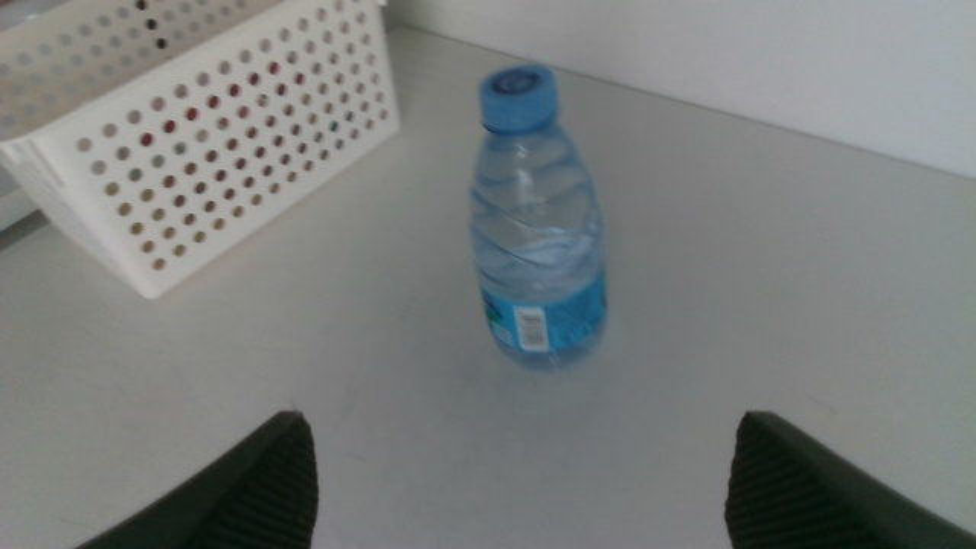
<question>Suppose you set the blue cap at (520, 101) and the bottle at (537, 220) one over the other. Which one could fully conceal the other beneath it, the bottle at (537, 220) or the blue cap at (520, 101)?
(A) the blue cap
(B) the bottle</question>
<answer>B</answer>
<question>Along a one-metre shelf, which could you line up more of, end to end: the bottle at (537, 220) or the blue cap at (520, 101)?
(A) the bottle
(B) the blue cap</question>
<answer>B</answer>
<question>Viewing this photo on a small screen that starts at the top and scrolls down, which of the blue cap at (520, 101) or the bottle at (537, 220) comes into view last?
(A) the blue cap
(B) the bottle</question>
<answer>B</answer>
